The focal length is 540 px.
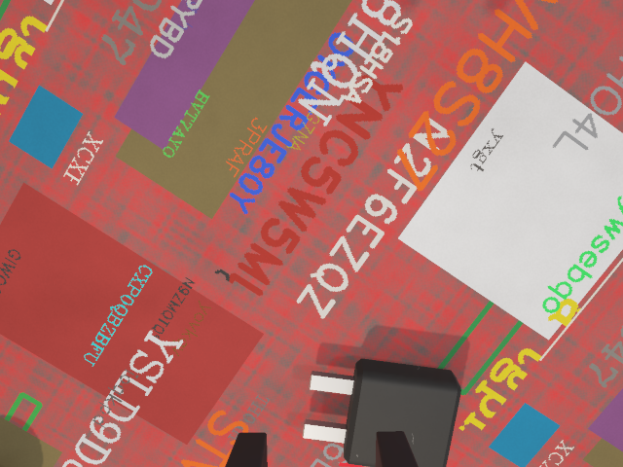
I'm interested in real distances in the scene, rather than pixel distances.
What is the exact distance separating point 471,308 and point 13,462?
21.1 centimetres

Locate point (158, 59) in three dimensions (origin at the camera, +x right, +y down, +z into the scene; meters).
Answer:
(-0.058, -0.065, 0.205)

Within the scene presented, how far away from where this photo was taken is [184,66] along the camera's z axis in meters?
0.20

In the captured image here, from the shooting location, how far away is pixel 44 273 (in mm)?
225

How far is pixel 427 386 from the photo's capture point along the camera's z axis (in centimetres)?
20.9

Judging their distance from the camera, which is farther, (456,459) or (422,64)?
(456,459)

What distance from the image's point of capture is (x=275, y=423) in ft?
0.77

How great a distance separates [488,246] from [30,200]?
0.601 ft

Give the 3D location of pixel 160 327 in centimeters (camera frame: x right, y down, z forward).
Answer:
(-6.3, 3.9, 22.7)

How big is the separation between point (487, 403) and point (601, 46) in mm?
149

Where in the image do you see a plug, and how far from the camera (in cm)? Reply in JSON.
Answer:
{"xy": [390, 408], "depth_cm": 21.1}

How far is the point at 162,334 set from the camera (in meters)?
0.23

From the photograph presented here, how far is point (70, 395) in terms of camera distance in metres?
0.23

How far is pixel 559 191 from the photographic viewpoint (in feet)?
0.68

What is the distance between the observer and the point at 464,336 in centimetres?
22.2

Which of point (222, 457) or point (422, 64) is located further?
point (222, 457)

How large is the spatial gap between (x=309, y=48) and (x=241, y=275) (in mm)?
93
